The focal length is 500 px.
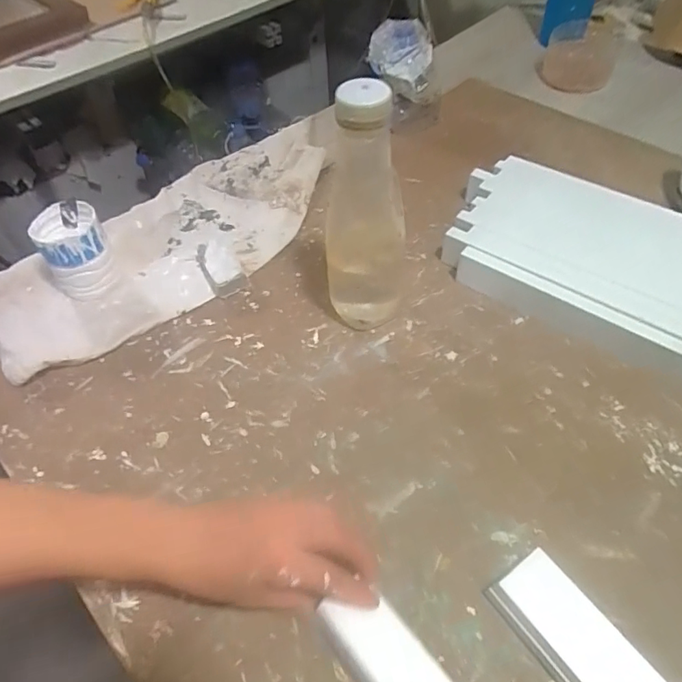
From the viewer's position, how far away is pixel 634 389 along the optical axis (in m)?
0.457

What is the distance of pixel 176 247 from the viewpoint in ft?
1.998

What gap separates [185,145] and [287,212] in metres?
0.959

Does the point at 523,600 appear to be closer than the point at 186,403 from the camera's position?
Yes

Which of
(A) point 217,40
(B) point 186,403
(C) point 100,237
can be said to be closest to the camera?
(B) point 186,403

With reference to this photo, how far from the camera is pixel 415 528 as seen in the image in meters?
0.388

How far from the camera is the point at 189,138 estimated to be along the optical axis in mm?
1383

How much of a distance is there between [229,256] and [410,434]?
0.903ft

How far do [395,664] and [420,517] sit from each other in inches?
4.30

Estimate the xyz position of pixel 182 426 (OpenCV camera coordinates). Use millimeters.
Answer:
(-142, 77, 450)

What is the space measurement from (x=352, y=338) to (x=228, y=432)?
15.3cm

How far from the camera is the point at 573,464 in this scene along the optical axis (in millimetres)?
414

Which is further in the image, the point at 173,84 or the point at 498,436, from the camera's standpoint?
the point at 173,84

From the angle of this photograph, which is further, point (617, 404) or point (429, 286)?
point (429, 286)

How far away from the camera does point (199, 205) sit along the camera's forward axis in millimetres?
647

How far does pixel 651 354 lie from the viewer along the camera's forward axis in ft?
1.541

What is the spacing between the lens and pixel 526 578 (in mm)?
333

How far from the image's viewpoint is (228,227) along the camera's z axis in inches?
24.37

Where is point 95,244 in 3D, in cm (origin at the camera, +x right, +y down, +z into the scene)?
(-25.6, -10.1, 52.3)

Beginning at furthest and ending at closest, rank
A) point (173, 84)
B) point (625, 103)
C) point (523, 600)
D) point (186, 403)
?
point (173, 84) > point (625, 103) > point (186, 403) > point (523, 600)

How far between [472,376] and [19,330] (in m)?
0.464

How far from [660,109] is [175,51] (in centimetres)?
105.9

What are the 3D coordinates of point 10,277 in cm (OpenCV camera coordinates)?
(-38.1, -7.3, 57.8)
